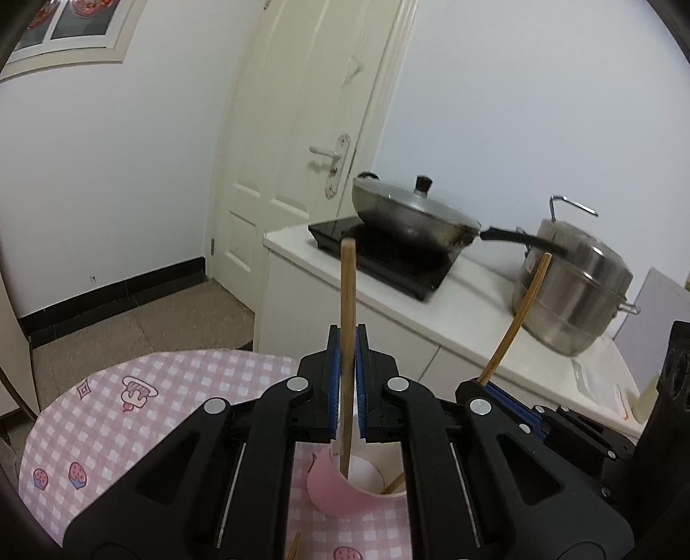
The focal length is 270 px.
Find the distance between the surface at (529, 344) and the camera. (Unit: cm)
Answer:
41.4
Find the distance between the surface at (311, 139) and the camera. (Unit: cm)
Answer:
97.4
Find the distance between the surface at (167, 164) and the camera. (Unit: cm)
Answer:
108.9
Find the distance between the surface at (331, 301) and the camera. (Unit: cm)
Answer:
47.5
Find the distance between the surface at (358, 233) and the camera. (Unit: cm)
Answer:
56.5
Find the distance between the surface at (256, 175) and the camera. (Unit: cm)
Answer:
117.6
